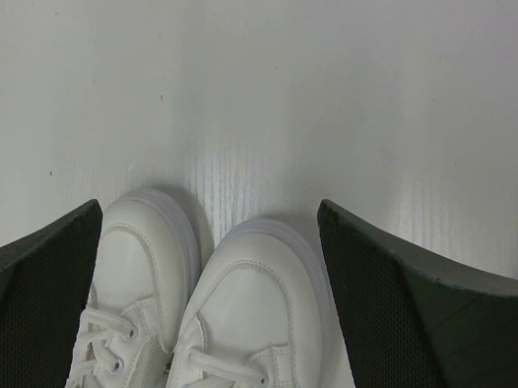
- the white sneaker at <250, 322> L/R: Right
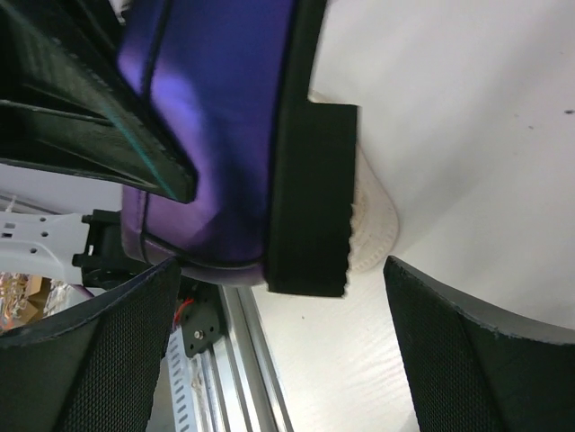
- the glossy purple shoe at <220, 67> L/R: Left
